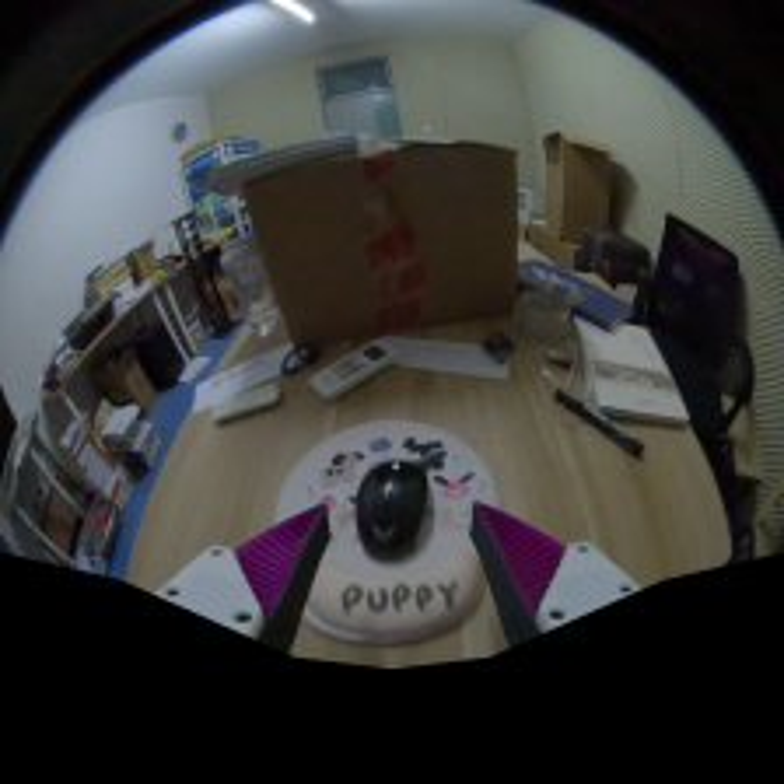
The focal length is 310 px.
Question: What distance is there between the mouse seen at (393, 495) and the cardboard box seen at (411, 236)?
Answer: around 360 millimetres

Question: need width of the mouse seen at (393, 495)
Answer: around 59 millimetres

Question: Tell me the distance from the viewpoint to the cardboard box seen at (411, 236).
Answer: around 416 millimetres

